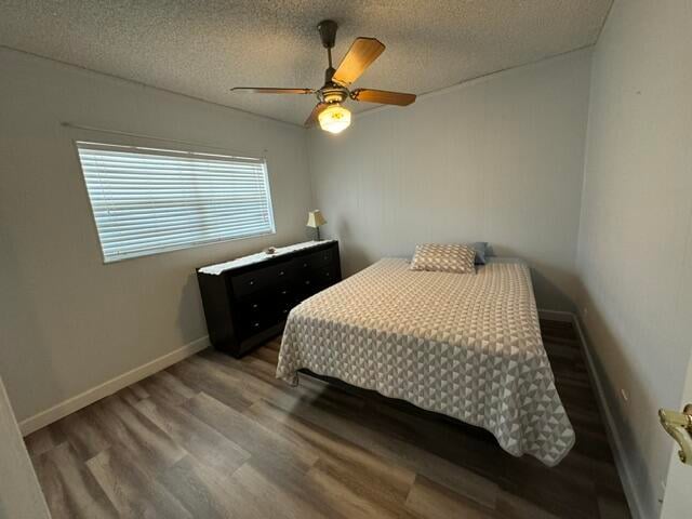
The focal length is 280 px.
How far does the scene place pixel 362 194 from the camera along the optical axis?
145 inches

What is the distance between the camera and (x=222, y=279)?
8.13 feet

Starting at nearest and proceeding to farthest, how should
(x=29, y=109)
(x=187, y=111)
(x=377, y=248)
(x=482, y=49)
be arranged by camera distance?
(x=29, y=109) → (x=482, y=49) → (x=187, y=111) → (x=377, y=248)

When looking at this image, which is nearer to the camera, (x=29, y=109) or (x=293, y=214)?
(x=29, y=109)

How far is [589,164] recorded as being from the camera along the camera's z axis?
2316 mm

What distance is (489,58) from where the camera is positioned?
7.74 feet

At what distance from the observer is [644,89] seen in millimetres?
1300

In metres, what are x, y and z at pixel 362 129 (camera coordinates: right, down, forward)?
(0.21, -1.62, 3.50)

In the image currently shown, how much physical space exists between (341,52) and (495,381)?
233cm

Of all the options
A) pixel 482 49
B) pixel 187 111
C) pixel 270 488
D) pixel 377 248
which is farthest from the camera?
pixel 377 248

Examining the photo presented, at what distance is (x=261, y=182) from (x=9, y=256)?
7.10 ft

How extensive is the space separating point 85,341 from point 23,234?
32.8 inches

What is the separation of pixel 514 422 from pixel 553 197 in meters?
2.24

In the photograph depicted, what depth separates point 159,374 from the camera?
7.97 ft

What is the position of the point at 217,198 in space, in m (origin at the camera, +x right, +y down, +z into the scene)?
(-1.34, -0.64, 2.95)

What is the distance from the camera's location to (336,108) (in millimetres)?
1808

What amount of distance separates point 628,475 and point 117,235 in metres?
3.42

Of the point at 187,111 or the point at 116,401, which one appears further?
the point at 187,111

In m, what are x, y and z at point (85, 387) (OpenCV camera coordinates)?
(-1.93, 0.95, 2.09)

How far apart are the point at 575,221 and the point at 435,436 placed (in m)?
2.32

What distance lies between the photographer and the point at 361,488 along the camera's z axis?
136cm

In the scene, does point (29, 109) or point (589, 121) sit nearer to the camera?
point (29, 109)

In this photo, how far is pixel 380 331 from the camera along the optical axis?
1.59m
